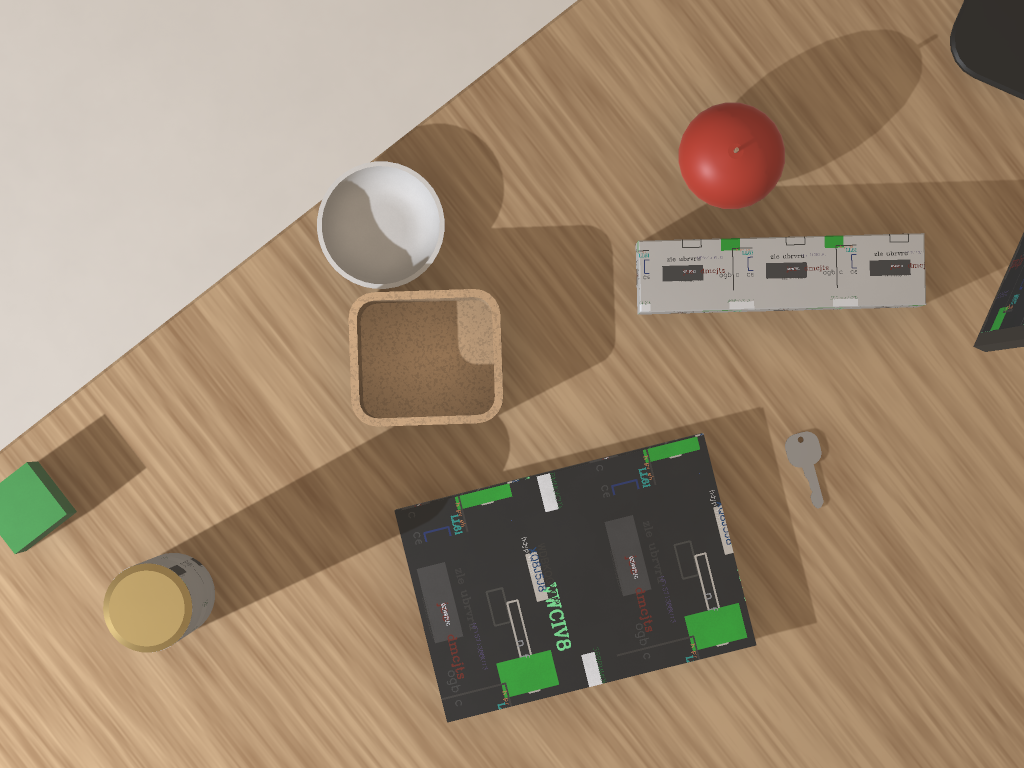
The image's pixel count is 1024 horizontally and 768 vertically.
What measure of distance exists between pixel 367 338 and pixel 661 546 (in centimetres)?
23.0

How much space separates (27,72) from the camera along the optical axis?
2.59 metres

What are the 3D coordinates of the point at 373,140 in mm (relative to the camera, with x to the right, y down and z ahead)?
(-131, -229, 2586)

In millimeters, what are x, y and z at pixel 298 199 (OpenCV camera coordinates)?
(-201, -174, 2585)

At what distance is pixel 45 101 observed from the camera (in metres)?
2.59

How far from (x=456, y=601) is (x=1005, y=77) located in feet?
1.59

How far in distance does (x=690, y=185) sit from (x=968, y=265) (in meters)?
0.19

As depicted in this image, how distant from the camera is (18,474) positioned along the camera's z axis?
5.647 ft

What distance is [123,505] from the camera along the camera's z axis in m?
1.76

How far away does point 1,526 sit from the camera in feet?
5.65

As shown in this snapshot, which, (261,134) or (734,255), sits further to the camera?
(261,134)

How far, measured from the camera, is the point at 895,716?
176.0cm

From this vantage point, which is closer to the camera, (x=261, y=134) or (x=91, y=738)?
(x=91, y=738)

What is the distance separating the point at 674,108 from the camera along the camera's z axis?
1765mm

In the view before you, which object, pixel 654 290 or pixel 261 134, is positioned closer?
pixel 654 290

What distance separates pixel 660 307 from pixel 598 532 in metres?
0.15

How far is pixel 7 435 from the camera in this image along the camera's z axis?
2583mm

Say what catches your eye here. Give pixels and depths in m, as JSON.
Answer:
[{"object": "key", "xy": [806, 460], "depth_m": 1.759}, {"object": "box", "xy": [780, 273], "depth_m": 1.725}]
